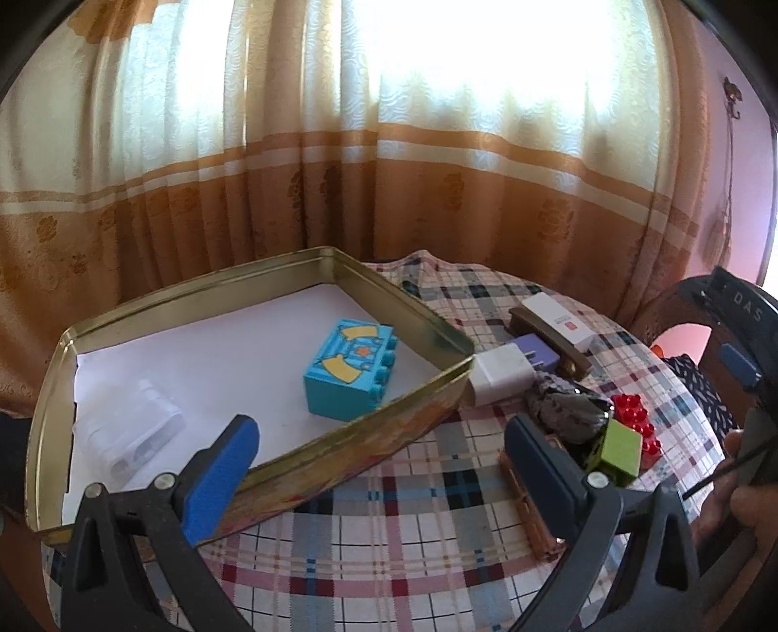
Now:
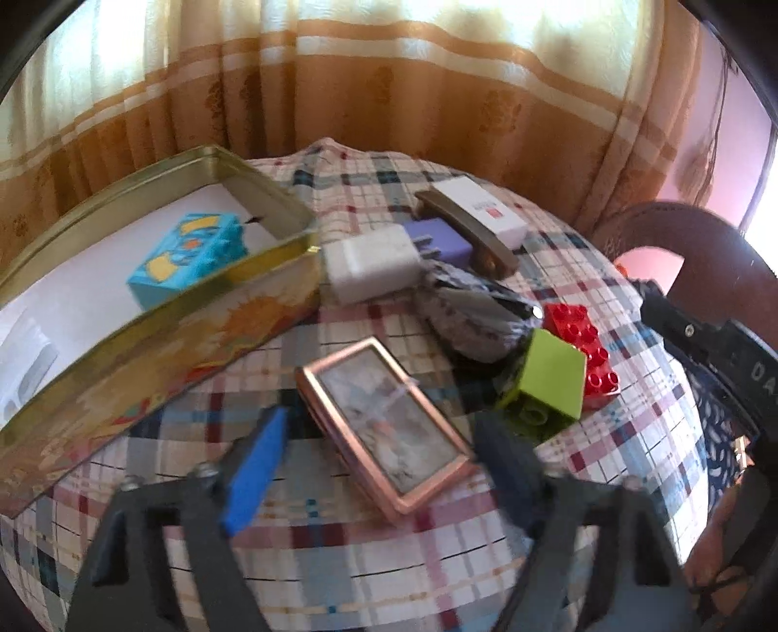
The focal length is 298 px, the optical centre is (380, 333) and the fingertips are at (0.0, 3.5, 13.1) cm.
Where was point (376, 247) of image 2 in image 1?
[503, 362]
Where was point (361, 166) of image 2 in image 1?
[454, 278]
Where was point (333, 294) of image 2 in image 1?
[472, 398]
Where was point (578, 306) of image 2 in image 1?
[634, 394]
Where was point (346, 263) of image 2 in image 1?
[485, 375]
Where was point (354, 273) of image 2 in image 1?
[491, 383]
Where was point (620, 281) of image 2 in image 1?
[660, 367]
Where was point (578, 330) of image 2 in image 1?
[634, 412]
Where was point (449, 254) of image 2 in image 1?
[547, 364]
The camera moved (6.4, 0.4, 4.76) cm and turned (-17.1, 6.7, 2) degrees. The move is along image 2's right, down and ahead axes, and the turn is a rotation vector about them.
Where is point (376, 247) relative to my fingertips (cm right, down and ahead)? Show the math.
Match in image 1: (503, 362)
Lens distortion: too large to triangulate
Estimated depth ~ 15.5 cm
Right of the camera = (x - centre x) * depth / focal length = (376 - 380) * 15.5 / 298 = -0.2 cm
Down from the camera = (y - centre y) * depth / focal length = (247 - 333) * 15.5 / 298 = -4.5 cm
Offset = (right, down, depth) - fingertips = (-0.2, -4.5, 15.5) - (0.0, 3.5, 13.1) = (-0.2, -8.0, 2.4) cm
Between the fingers? no
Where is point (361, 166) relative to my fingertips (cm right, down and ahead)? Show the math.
Match in image 1: (454, 278)
Lens distortion: too large to triangulate
Estimated depth ~ 26.9 cm
Right of the camera ~ -1.9 cm
Down from the camera ~ -17.1 cm
Offset = (right, down, depth) - fingertips = (-1.9, -17.1, 26.9) - (0.0, 3.5, 13.1) = (-1.9, -20.6, 13.8) cm
Between the fingers? no
